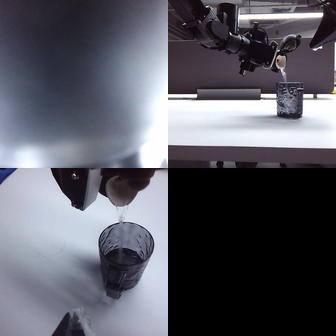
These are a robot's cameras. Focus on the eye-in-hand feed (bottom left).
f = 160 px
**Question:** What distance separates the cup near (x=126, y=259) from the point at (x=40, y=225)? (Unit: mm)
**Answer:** about 230 mm

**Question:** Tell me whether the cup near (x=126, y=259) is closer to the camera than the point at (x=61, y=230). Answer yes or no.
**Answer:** yes

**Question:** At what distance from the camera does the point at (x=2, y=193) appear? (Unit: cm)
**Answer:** about 49.7 cm

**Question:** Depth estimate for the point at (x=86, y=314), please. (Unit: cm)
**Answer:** about 26.9 cm

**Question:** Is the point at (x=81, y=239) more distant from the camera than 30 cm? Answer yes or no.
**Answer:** yes

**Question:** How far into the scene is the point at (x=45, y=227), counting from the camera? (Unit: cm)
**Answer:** about 39.3 cm

